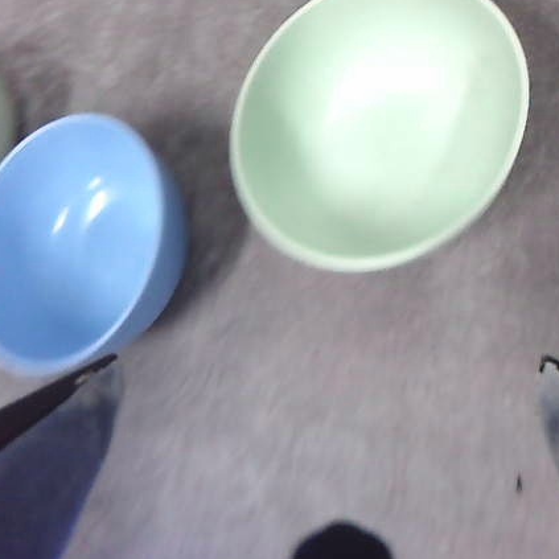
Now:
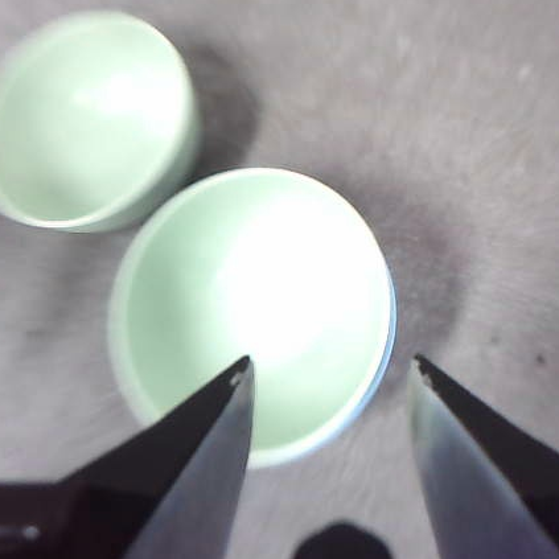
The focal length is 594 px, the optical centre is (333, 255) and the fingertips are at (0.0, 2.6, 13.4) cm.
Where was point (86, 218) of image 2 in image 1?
out of view
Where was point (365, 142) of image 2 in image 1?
[154, 67]
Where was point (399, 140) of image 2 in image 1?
[181, 55]
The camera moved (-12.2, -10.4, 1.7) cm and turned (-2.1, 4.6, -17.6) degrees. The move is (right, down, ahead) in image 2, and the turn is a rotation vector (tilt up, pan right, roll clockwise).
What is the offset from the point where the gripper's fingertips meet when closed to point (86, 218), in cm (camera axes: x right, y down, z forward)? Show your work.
Same point in image 1: out of view, so can't triangulate
Depth by eye ≈ 32.2 cm
Right of the camera = (x - centre x) × depth / focal length = (86 - 333) × 32.2 / 594 = -13.4 cm
Down from the camera = (y - centre y) × depth / focal length = (218 - 255) × 32.2 / 594 = -2.0 cm
From the fingertips = (right, down, depth) - fingertips = (-13.4, -2.0, 32.2) - (0.0, 2.6, 13.4) = (-13.4, -4.6, 18.8) cm
If I closed now, would that point be between the fingertips? no
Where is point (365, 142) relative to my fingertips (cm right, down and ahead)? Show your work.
Same point in image 1: (154, 67)
Lens distortion: small
Without the rotation = (154, 67) rotated by (2.1, -4.6, 17.6) degrees = (170, -17)
Disparity in x = 170 - 365 = -195 px
Pixels from centre = 170 - 333 = -163 px
Depth = (focal length × move right - pixels from centre × move ahead) / disparity = (594 × (-12.2) - (-163) × 1.7) / (-195) = (-7246.8 - (-277.1)) / (-195) = -6969.7 / (-195) = 35.7 cm
Right of the camera = (x - centre x) × depth / focal length = (365 - 333) × 35.7 / 594 = 1.9 cm
Down from the camera = (y - centre y) × depth / focal length = (142 - 255) × 35.7 / 594 = -6.8 cm
From the fingertips = (right, down, depth) - fingertips = (1.9, -6.8, 35.7) - (0.0, 2.6, 13.4) = (1.9, -9.4, 22.3) cm
If I closed now, would that point be between the fingertips? no
